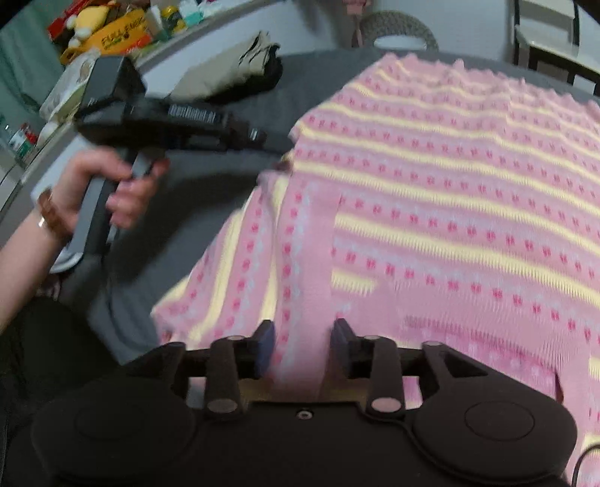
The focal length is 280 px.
In terms of distance to the camera, which is greater: pixel x=147, y=372 or pixel x=418, y=245?
A) pixel x=418, y=245
B) pixel x=147, y=372
-> A
What's the distance from my viewpoint to the sleeve at x=308, y=262?
A) 11 cm
B) 21 cm
C) 6 cm
D) 3 cm
-> B
Measure pixel x=251, y=345 to the sleeve at x=308, y=262, straight line.
A) 3 cm
B) 1 cm
C) 11 cm
D) 6 cm
-> C
which one is more distant pixel x=240, y=330 or pixel x=251, y=345
A) pixel x=240, y=330
B) pixel x=251, y=345
-> A
